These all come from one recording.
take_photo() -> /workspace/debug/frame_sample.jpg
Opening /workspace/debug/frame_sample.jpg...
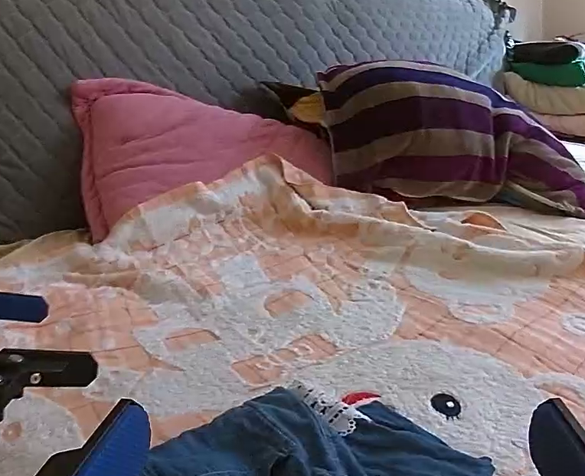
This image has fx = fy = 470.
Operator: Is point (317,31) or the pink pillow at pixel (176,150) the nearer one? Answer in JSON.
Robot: {"result": "pink pillow at pixel (176,150)"}
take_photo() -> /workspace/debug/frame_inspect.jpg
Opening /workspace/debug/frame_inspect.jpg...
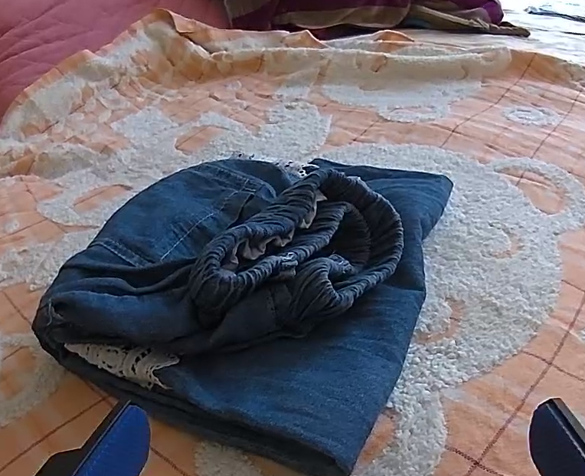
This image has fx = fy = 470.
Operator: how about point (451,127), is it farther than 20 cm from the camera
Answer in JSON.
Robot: {"result": true}
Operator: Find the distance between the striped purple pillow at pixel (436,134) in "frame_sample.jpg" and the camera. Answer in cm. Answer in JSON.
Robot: {"result_cm": 80.7}
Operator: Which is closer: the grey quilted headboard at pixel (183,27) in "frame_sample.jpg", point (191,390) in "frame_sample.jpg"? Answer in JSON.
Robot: {"result": "point (191,390) in \"frame_sample.jpg\""}
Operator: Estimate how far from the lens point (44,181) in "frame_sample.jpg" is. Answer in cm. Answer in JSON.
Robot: {"result_cm": 77.3}
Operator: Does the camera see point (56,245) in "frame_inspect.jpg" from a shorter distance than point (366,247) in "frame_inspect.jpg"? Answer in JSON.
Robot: {"result": false}
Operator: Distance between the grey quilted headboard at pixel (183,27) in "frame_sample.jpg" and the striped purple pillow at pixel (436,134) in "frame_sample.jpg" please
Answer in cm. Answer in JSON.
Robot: {"result_cm": 56.7}
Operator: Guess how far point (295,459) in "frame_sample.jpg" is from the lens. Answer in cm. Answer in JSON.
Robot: {"result_cm": 26.2}
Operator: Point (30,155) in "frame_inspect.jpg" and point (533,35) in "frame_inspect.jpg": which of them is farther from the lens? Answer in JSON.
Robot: {"result": "point (533,35) in \"frame_inspect.jpg\""}
